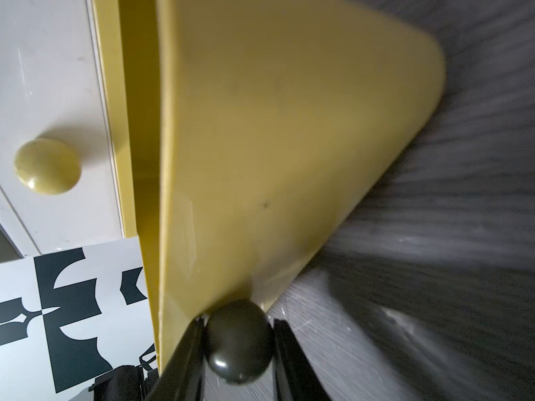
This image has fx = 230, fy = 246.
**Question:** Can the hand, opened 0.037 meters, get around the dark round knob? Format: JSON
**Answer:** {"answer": true}

